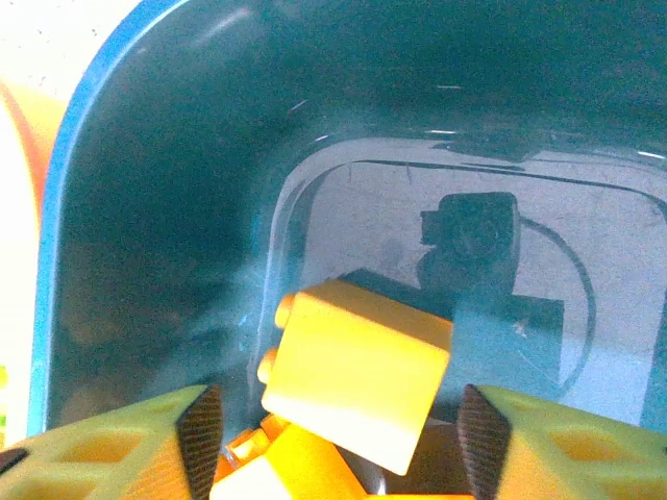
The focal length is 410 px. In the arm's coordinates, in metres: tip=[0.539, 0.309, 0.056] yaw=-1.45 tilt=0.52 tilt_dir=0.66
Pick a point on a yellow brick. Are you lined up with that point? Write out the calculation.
Yellow brick: pixel (354, 375)
Where the gripper would land: (344, 401)
Gap right in the picture ≈ 0.003 m
Gap up in the picture ≈ 0.007 m
Picture right, in the arm's axes = (cos(yaw), sin(yaw)) = (cos(-1.45), sin(-1.45)) = (0.121, -0.993)
Picture up, in the arm's axes = (-sin(yaw), cos(yaw)) = (0.993, 0.121)
Move = gap right * picture right + gap up * picture up = 0.003 * (0.121, -0.993) + 0.007 * (0.993, 0.121) = (0.007, -0.002) m
Target = tip + move = (0.539, 0.309) + (0.007, -0.002) = (0.546, 0.307) m
Distance to move = sqrt(0.007^2 + (-0.002)^2) = 0.007 m
Lined up (within 0.02 m)? 0.007 < 0.02, so yes
